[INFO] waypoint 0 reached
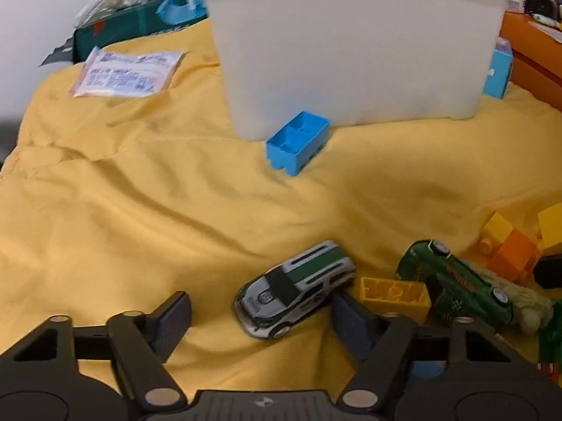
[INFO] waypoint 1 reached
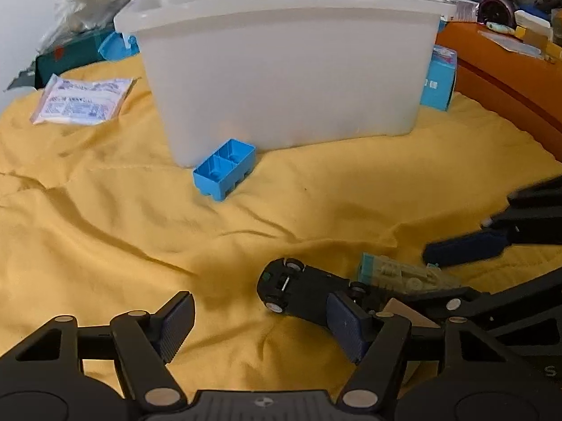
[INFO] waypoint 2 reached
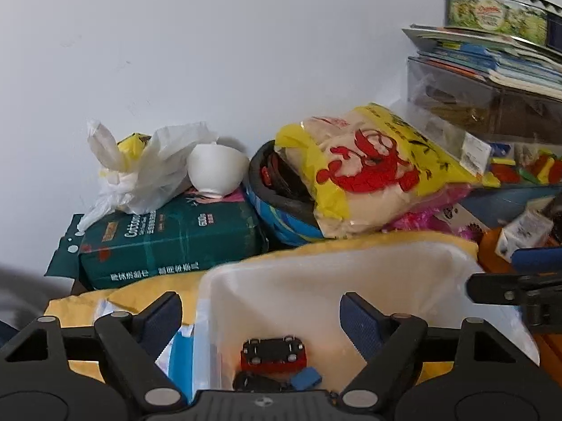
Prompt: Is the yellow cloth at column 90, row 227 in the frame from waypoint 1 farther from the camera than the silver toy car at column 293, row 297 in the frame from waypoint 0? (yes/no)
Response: Yes

